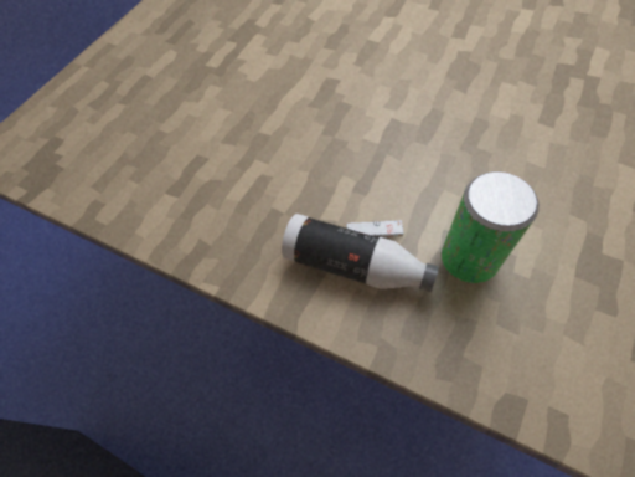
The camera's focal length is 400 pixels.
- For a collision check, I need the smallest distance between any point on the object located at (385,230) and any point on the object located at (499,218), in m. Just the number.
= 0.05
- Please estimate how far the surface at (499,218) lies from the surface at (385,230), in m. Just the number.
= 0.16
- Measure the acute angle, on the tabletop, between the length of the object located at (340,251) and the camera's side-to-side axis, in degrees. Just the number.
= 21
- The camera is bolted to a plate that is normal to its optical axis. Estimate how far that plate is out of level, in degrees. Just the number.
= 30
